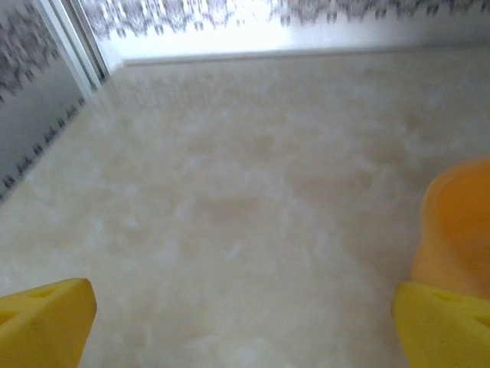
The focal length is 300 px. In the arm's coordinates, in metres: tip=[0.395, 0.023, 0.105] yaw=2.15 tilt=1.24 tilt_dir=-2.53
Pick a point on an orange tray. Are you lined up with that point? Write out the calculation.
Orange tray: at (459, 222)
Going straight down, the gripper lands: below the picture
Offset right in the picture ≈ 0.134 m
Offset up in the picture ≈ 0.079 m
Picture right, in the arm's axes = (cos(yaw), sin(yaw)) = (cos(2.15), sin(2.15)) = (-0.547, 0.837)
Picture up, in the arm's axes = (-sin(yaw), cos(yaw)) = (-0.837, -0.547)
Move = offset right × picture right + offset up × picture up = 0.134 × (-0.547, 0.837) + 0.079 × (-0.837, -0.547) = (-0.139, 0.069) m
Goal = tip + move = (0.395, 0.023) + (-0.139, 0.069) = (0.256, 0.092) m
Distance to move = √((-0.139)² + 0.069²) = 0.155 m
Lined up (within 0.02 m)? 0.155 ≥ 0.02, so no
